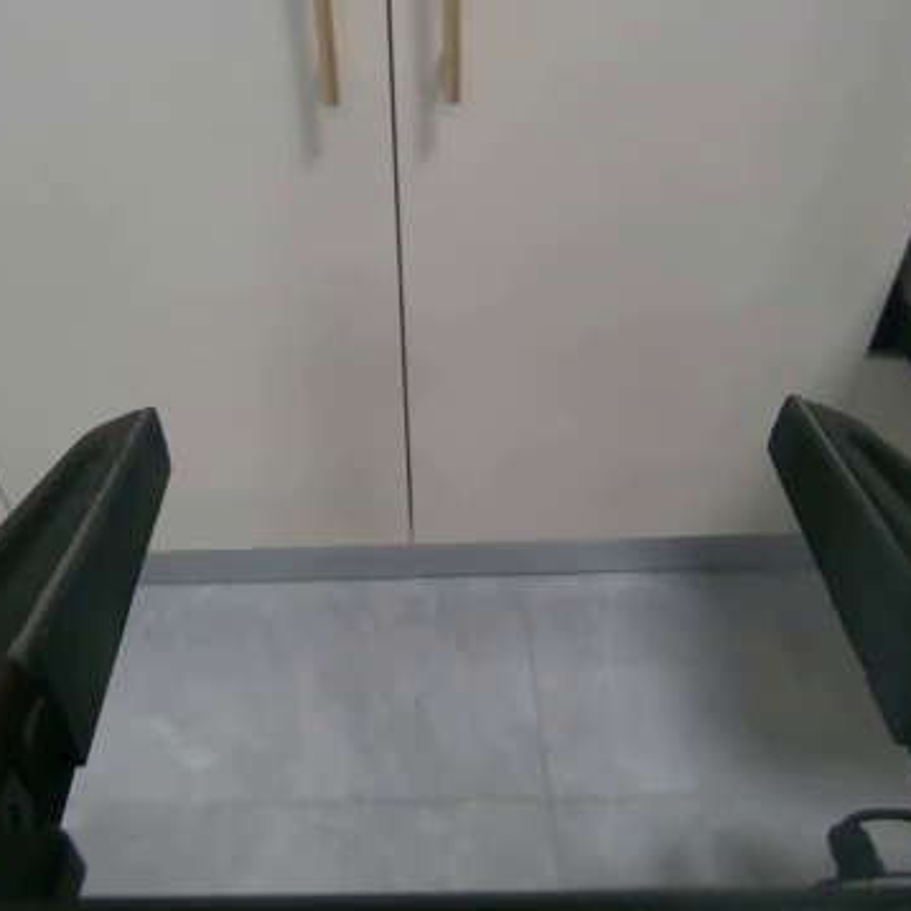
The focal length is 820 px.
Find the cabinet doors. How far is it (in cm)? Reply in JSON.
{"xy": [619, 255], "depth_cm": 67.8}
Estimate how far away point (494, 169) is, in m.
0.628
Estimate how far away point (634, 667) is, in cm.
90.5
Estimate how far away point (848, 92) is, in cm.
59.1
